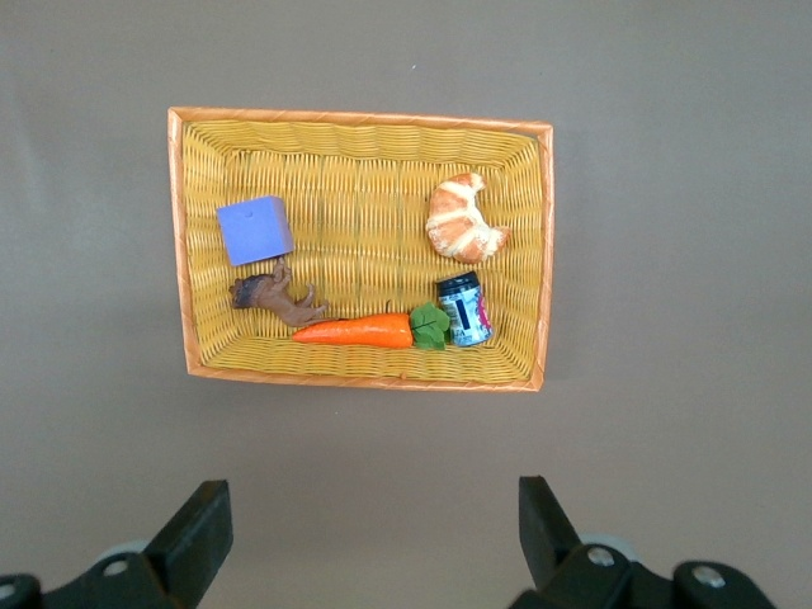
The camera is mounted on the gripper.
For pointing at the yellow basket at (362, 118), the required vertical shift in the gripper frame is up.
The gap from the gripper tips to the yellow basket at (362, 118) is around 0.413 m.
